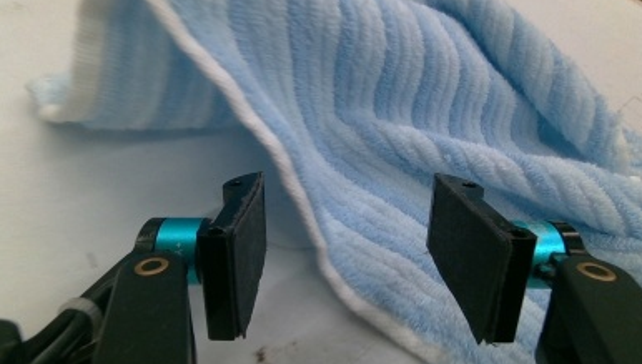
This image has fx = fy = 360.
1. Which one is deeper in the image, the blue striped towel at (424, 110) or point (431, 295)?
the blue striped towel at (424, 110)
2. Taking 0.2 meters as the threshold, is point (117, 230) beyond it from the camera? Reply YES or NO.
NO
